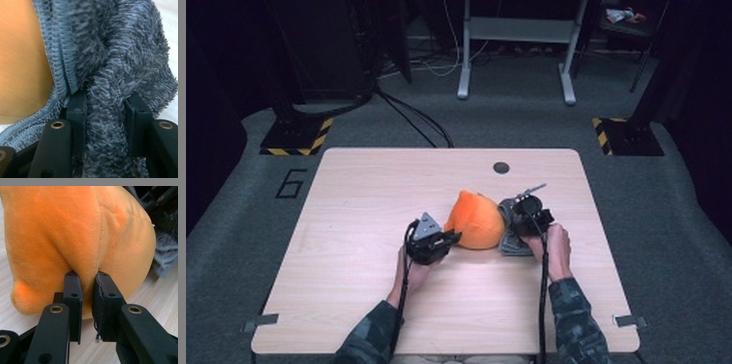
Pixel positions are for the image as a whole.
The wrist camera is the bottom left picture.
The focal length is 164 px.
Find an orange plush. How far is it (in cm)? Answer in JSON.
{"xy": [74, 234], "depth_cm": 8.9}
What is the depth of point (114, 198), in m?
0.10
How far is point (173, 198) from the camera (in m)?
0.16
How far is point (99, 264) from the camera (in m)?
0.10
